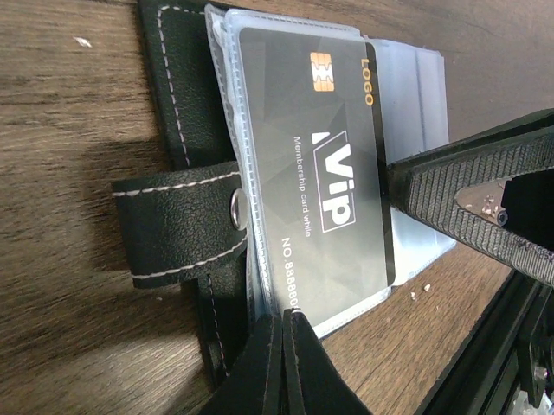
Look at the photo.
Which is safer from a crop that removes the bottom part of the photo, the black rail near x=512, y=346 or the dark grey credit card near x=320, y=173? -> the dark grey credit card
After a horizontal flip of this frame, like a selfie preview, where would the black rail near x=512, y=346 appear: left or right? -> left
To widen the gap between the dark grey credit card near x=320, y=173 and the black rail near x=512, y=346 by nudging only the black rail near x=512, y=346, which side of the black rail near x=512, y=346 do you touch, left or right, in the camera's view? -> left
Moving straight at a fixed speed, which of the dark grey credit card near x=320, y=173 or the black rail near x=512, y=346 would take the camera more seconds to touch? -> the black rail
